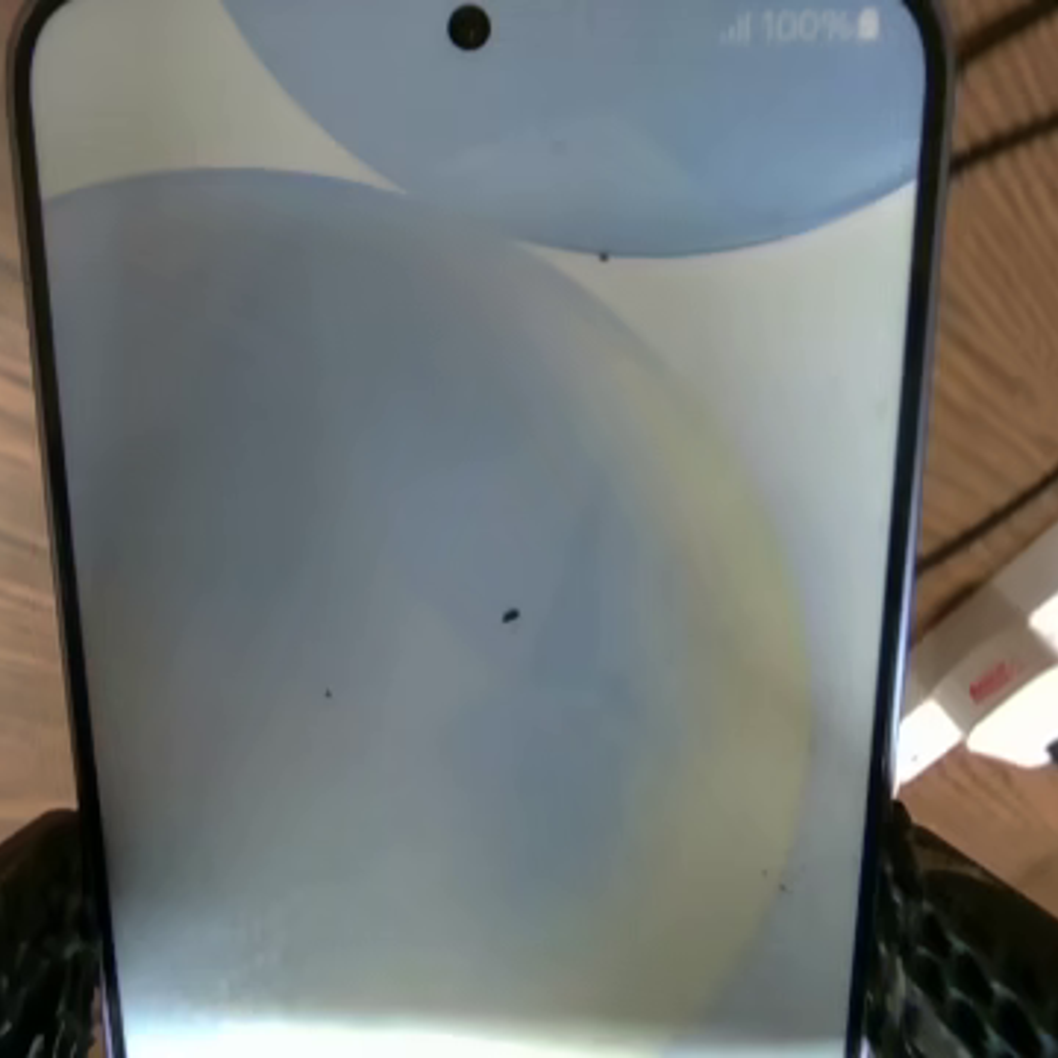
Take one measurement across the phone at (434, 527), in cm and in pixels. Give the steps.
Real size: about 7.4 cm
Edges: (51, 527), (912, 527)
Apparent size = 912 - 51 = 861 px
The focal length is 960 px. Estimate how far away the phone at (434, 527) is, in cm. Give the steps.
Depth = focal length * real size / apparent size = 960 * 7.4 / 861 = 8.3 cm
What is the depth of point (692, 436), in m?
0.079
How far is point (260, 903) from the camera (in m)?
0.090
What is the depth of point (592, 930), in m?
0.090
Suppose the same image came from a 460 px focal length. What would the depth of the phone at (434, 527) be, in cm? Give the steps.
Depth = focal length * real size / apparent size = 460 * 7.4 / 861 = 4.0 cm
